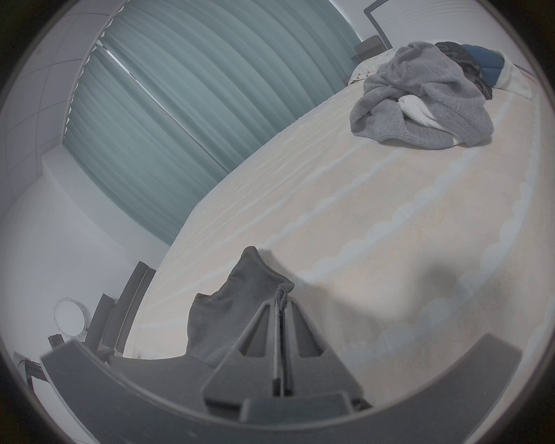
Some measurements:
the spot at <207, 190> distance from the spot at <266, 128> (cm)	88.6
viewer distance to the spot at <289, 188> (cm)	27.3
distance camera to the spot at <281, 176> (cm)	34.3
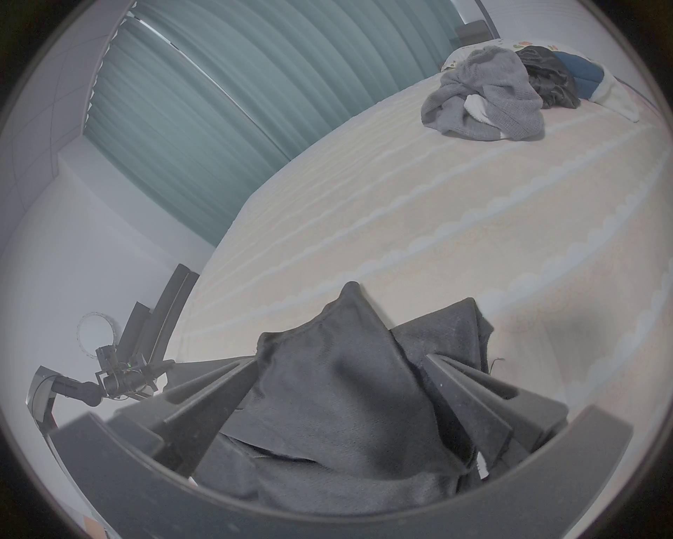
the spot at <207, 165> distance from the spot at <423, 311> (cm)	206.5
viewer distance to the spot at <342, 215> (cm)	26.9
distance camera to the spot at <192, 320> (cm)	51.7
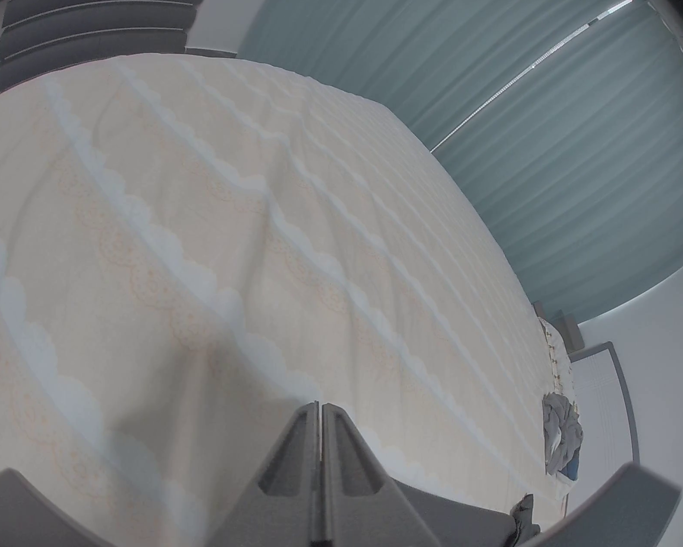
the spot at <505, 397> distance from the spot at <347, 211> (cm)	36.9
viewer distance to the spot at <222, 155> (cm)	15.3
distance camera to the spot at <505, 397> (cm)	28.6
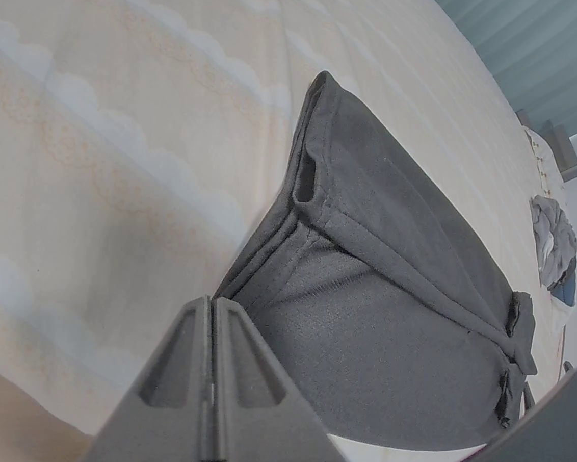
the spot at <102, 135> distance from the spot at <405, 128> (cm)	24.8
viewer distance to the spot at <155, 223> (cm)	9.2
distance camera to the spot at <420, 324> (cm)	19.5
